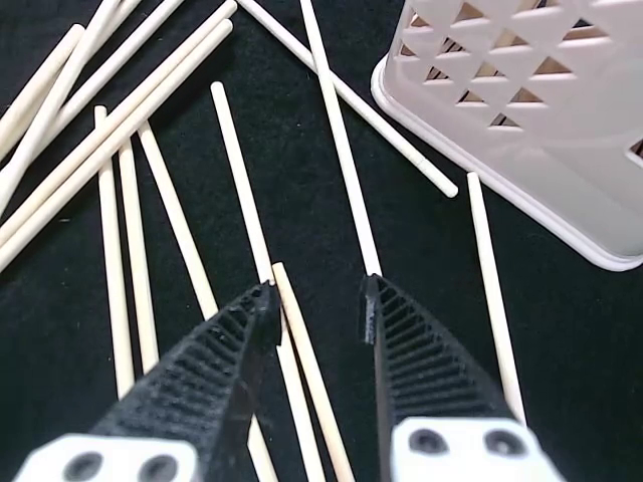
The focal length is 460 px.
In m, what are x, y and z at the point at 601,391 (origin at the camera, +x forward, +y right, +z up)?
(0.176, 0.110, -0.060)

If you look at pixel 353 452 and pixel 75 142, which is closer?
pixel 353 452

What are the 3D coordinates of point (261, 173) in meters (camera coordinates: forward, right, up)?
(0.192, -0.023, 0.026)

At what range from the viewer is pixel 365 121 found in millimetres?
204

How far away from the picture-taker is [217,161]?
0.192m

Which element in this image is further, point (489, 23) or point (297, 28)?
point (297, 28)

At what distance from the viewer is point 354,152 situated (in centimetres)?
19.9

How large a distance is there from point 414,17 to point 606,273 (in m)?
0.130

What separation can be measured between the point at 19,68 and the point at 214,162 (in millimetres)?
94

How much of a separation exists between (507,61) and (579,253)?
9.2 cm

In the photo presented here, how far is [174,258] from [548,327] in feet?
0.493

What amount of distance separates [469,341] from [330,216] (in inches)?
2.91

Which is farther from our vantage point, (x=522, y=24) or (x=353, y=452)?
(x=353, y=452)

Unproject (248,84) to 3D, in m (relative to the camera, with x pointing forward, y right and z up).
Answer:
(0.204, -0.030, 0.067)

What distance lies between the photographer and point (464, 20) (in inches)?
5.81

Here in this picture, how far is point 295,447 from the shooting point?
161mm

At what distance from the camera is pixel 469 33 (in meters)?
0.150

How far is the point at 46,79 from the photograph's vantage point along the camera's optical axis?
0.194 m

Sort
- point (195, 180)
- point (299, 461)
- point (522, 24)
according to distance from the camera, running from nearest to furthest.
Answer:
point (522, 24) → point (299, 461) → point (195, 180)

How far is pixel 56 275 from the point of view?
0.567 ft

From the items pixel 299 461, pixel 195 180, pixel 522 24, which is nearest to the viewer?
pixel 522 24

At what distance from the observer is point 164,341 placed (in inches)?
6.62

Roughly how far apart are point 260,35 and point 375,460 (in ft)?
0.611
